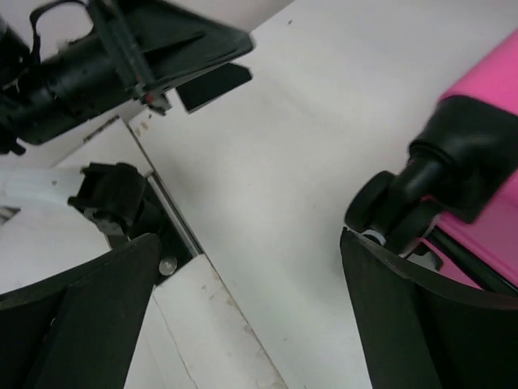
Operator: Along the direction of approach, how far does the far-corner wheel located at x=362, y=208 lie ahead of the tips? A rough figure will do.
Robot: 6 centimetres
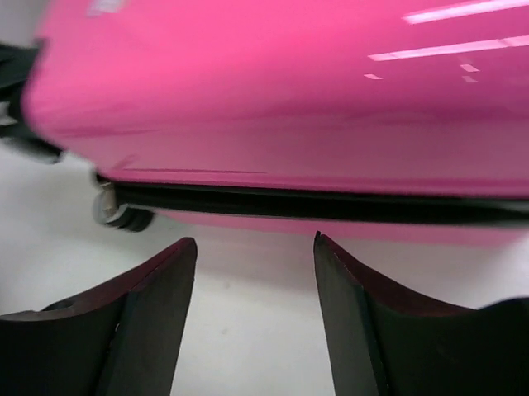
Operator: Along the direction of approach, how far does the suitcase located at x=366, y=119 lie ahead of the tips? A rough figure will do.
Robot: 3 centimetres
